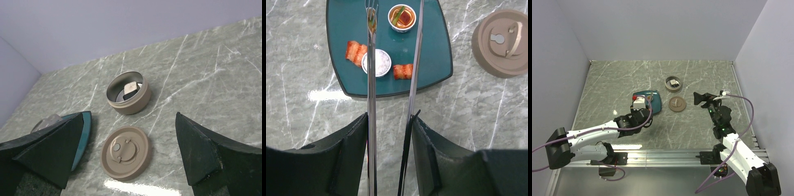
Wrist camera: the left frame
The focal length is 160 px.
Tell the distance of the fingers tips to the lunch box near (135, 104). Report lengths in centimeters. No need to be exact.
Around 23 cm
